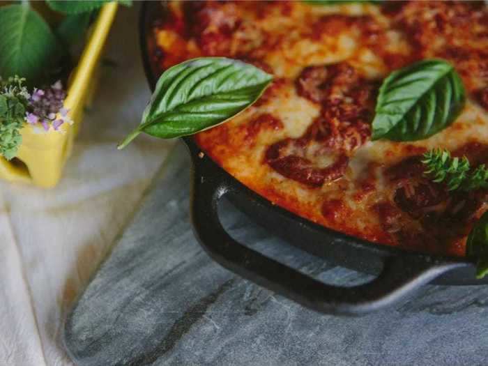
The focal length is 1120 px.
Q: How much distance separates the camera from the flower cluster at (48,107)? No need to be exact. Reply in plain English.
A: About 55 centimetres from the camera.
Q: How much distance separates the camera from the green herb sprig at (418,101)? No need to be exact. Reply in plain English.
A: About 56 centimetres from the camera.
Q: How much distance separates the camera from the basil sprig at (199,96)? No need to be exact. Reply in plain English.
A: About 55 centimetres from the camera.
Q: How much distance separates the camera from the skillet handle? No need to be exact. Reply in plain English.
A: About 51 centimetres from the camera.
